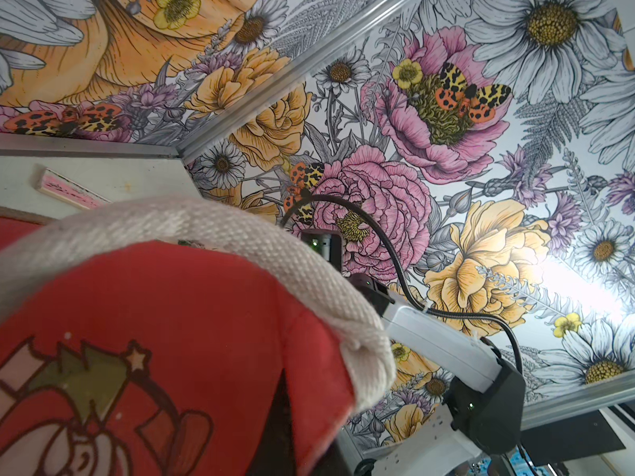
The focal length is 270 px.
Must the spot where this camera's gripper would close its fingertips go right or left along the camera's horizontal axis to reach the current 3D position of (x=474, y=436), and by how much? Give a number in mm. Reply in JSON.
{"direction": "right", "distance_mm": 230}

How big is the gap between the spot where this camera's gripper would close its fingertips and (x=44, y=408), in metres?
0.087

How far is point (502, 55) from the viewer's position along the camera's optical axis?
0.597 meters

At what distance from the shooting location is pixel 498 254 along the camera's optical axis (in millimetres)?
705

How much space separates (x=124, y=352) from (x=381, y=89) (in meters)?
0.685

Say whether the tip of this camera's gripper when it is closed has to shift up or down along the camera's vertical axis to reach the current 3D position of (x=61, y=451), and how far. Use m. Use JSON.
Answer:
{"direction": "down", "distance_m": 0.018}

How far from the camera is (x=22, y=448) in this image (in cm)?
8.1

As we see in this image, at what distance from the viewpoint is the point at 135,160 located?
476mm

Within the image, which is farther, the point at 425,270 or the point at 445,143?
the point at 425,270

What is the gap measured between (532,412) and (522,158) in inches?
26.14

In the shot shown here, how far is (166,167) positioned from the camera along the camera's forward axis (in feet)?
1.823

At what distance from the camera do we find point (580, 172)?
645 millimetres

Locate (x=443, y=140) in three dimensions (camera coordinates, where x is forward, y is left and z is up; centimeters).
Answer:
(64.9, -29.6, 21.9)

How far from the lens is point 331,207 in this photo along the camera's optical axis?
2.331ft

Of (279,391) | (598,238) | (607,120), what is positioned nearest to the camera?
(279,391)

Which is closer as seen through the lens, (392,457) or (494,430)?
(494,430)

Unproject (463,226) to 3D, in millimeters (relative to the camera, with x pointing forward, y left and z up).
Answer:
(695, -363, 28)

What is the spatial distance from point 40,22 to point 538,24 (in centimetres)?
83.0

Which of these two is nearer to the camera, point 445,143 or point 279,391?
point 279,391

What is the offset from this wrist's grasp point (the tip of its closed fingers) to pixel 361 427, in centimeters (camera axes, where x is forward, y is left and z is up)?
(78.2, -14.3, -51.8)

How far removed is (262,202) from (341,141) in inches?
10.06

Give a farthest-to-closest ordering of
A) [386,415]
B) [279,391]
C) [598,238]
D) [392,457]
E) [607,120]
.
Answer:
[386,415]
[598,238]
[607,120]
[392,457]
[279,391]

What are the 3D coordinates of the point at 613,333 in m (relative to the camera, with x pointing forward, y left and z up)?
(0.732, -0.744, -0.225)

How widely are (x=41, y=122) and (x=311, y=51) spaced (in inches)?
19.93

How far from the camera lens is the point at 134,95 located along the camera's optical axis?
15.27 inches

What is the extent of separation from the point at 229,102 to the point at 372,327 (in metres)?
0.648

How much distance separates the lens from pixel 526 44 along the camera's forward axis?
1.934 ft
